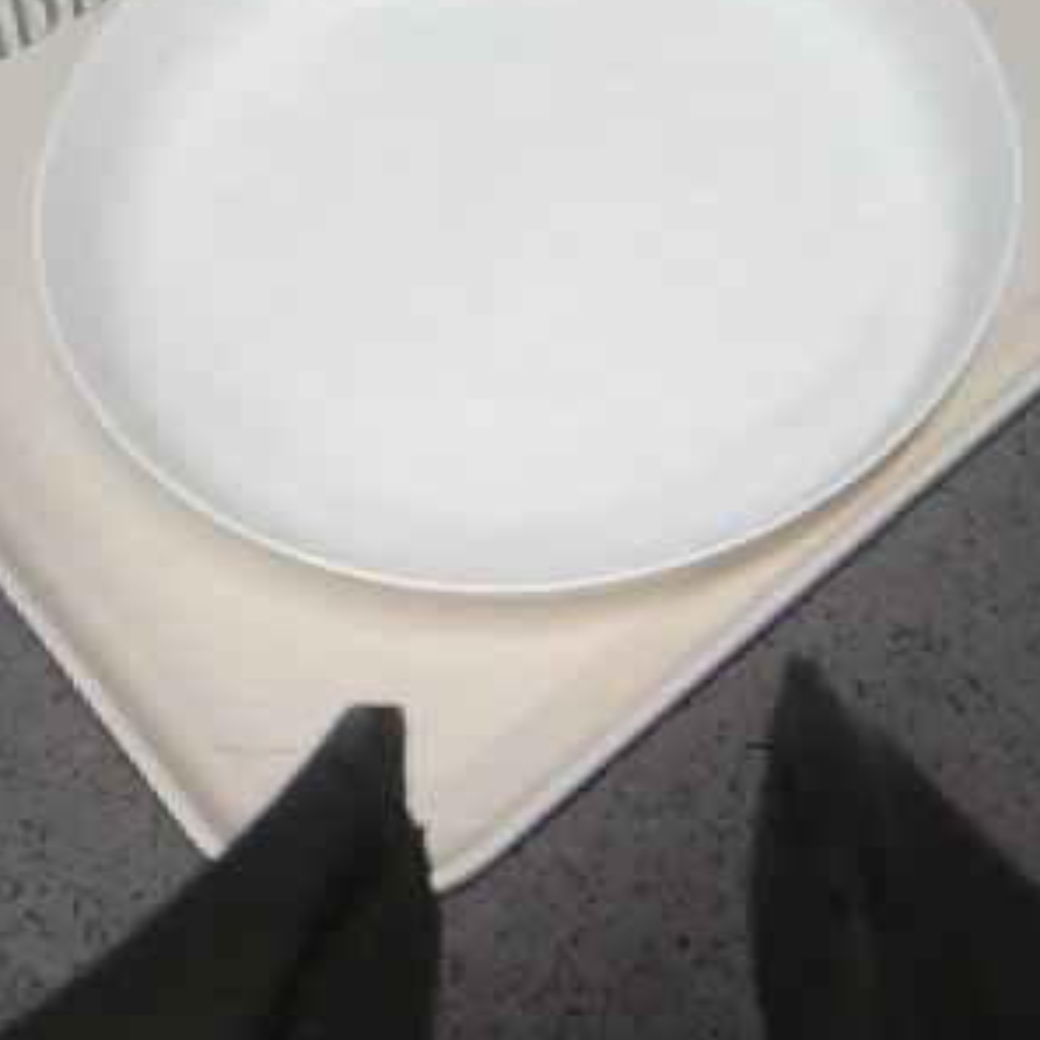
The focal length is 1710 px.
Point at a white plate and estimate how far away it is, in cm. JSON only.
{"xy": [530, 197], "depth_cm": 34.1}
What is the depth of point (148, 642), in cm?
29.7
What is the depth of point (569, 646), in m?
0.292
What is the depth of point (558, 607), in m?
0.296
